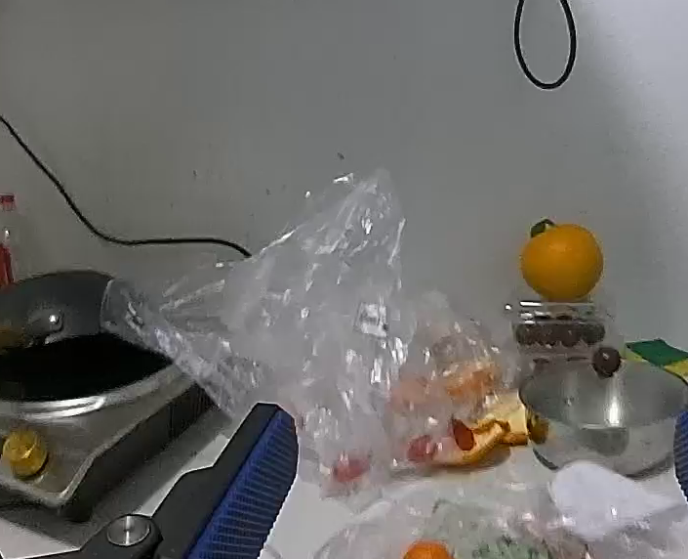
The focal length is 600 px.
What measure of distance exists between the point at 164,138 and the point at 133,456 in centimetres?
49.2

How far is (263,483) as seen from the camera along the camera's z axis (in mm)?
108

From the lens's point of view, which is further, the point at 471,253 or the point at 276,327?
the point at 471,253

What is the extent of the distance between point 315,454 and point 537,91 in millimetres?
531

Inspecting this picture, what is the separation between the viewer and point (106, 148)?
2.946 feet

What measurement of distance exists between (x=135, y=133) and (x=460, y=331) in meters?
0.582

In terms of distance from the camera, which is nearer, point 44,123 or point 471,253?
point 471,253

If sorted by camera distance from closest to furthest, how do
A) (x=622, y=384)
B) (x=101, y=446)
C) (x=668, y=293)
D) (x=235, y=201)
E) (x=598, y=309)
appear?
1. (x=101, y=446)
2. (x=622, y=384)
3. (x=598, y=309)
4. (x=668, y=293)
5. (x=235, y=201)

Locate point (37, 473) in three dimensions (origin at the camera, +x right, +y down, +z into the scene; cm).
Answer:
(-27.0, 16.3, 45.0)

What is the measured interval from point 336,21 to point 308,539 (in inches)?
25.47

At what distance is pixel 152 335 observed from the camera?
0.651 metres

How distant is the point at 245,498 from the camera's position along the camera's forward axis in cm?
10.0

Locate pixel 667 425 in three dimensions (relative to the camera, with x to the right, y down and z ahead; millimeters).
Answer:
(279, 134, 464)

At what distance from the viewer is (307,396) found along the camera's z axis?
0.558m

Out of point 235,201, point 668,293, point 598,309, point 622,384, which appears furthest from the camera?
point 235,201

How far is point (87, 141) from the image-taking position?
0.905 meters

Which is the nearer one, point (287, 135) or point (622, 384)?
point (622, 384)

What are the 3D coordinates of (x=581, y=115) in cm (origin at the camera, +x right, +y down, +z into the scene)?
(30.8, -21.7, 72.9)

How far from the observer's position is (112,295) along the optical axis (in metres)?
0.666

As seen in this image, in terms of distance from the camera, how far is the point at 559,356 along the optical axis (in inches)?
26.43

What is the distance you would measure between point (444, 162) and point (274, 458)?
0.710m

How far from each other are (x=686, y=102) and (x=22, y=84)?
1070 millimetres

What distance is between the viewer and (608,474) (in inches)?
14.81
